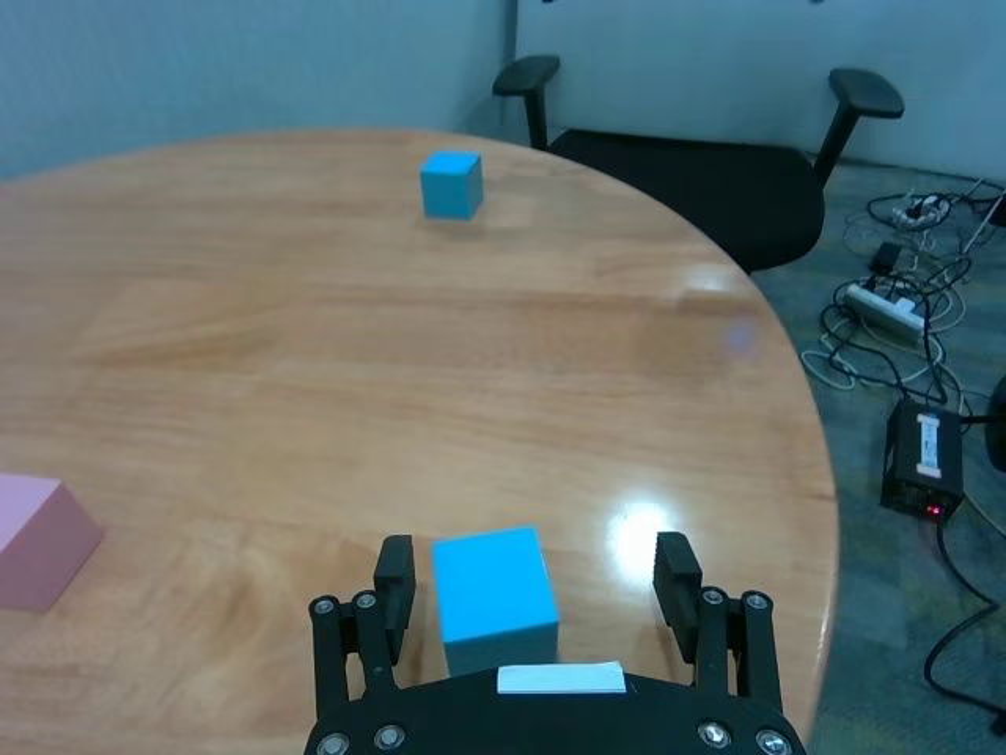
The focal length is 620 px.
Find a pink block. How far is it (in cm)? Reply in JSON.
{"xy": [51, 535], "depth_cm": 19.3}
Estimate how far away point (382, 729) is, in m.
0.10
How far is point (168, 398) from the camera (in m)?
0.27
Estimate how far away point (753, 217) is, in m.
1.03
